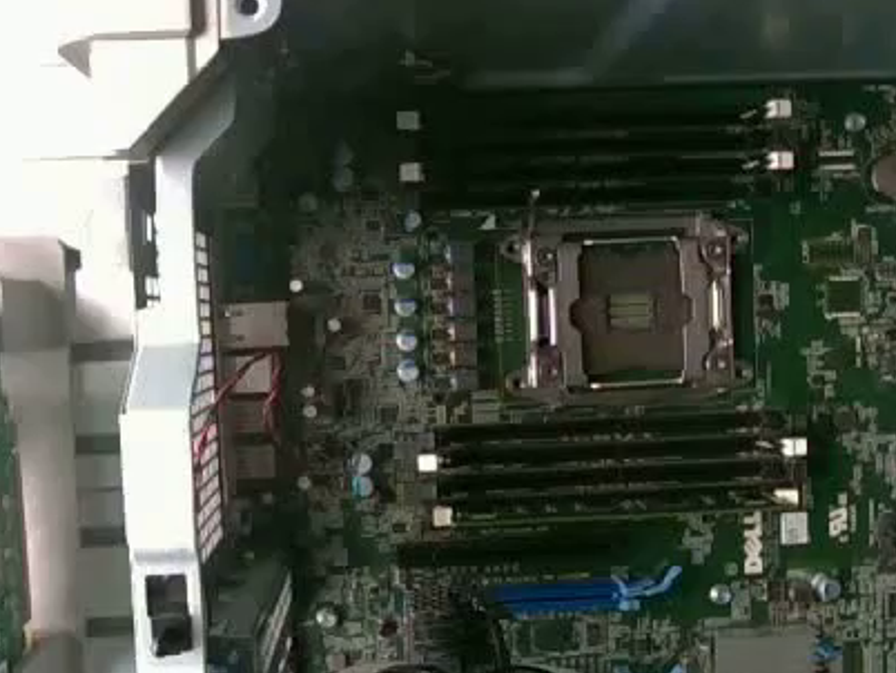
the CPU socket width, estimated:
8.3 centimeters
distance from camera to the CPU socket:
36.0 centimeters
